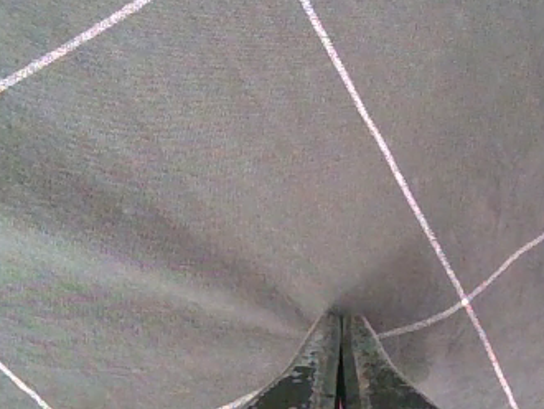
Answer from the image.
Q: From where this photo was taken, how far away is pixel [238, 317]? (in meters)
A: 0.140 m
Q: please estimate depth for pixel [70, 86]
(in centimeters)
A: 11.8 cm
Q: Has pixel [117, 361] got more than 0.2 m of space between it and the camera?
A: no
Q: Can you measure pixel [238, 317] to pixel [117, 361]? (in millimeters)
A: 28 mm
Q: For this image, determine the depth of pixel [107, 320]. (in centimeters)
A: 13.8 cm
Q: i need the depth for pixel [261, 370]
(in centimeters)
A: 14.8 cm
